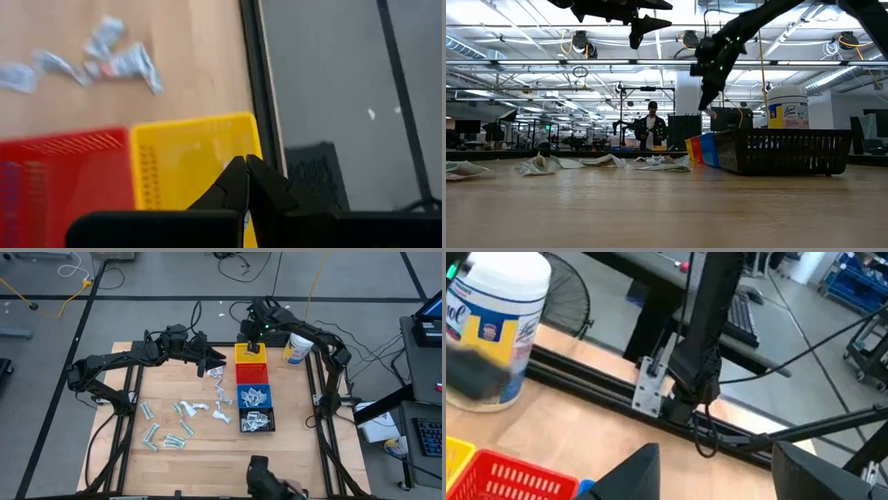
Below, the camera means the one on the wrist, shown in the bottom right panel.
In camera coordinates, the spot at [504, 258] has a depth of 42 cm.
In camera coordinates, the spot at [580, 352] has a depth of 71 cm.
In camera coordinates, the jar at pixel [493, 317] has a depth of 42 cm.
In camera coordinates, the spot at [511, 361] has a depth of 46 cm.
